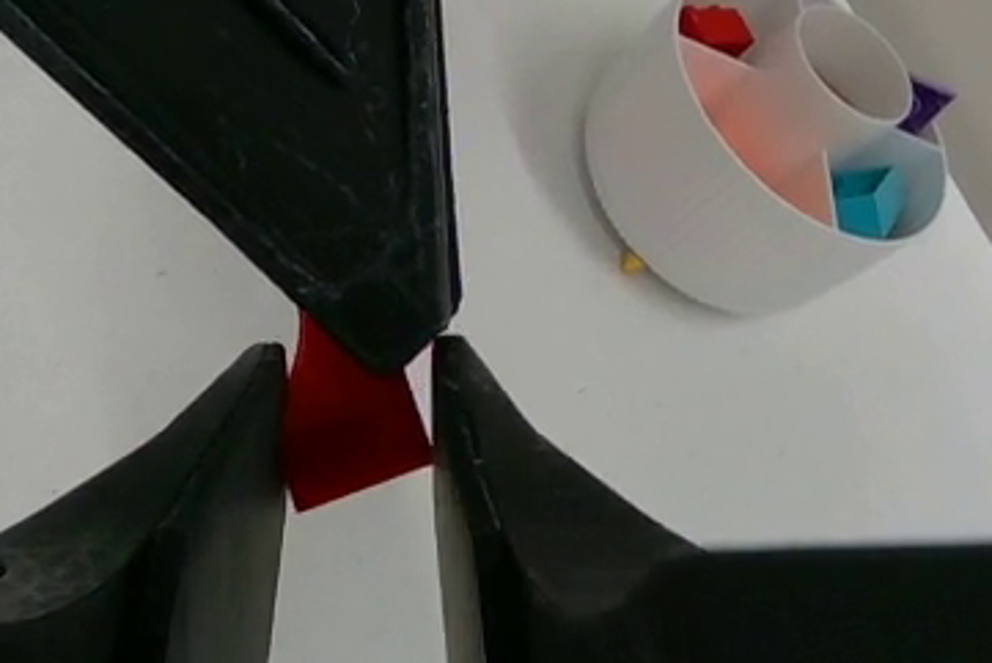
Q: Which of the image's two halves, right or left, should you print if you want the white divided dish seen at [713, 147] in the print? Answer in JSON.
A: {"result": "right"}
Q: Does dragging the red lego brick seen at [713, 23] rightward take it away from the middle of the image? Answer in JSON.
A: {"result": "yes"}
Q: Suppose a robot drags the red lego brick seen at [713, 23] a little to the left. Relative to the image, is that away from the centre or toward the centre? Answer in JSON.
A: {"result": "toward the centre"}
